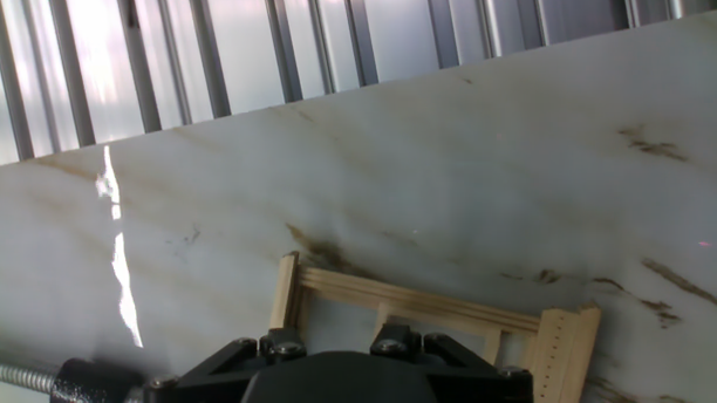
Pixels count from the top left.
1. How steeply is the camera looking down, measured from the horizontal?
80 deg
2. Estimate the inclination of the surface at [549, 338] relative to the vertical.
57 deg
